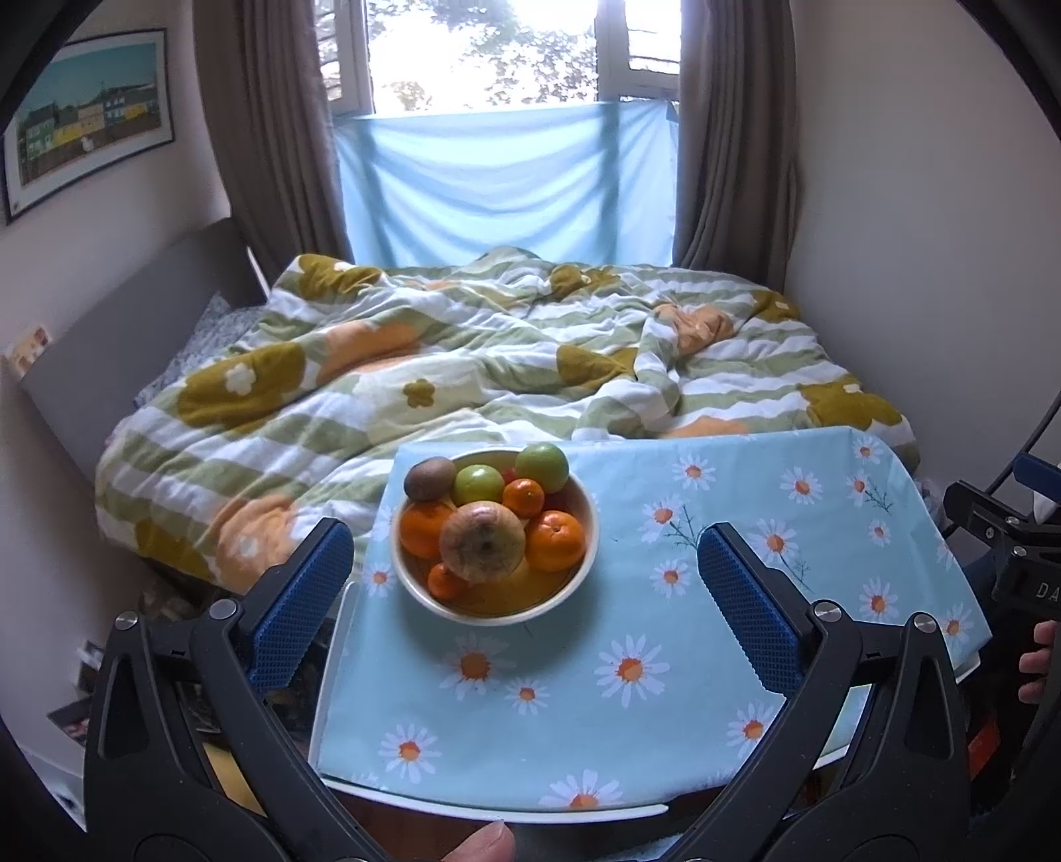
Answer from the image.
> Which horizontal direction in the frame leads the blue daisy cloth at (628, 695) to the kiwi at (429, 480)?
Left.
> Is the kiwi less than 5 inches wide from edge to edge? (Y/N)
Y.
> quick one: in the image, would the kiwi go down or up to get to the blue daisy cloth at (628, 695)?
Down.
